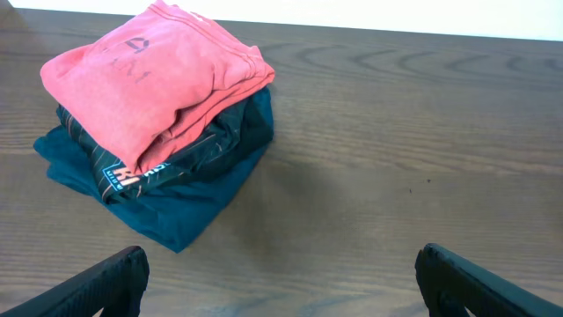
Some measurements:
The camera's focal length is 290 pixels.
Question: State the up/down offset of the cloth near (169, 62) from the gripper's pointing line in the gripper frame. Measure in inches.
Answer: That's 1.1 inches up, gripper frame.

Question: In the direction the gripper is pointing, how far off is the cloth near (169, 62)? Measure in inches.
Answer: Something like 10.5 inches.

Question: Figure out whether the navy garment near (171, 214) lies left or right of the hand.
Answer: From what I can see, left.

Question: how much further does the gripper need to advance to be level with the navy garment near (171, 214)
Measure in inches.
Answer: That'd be 7.9 inches.

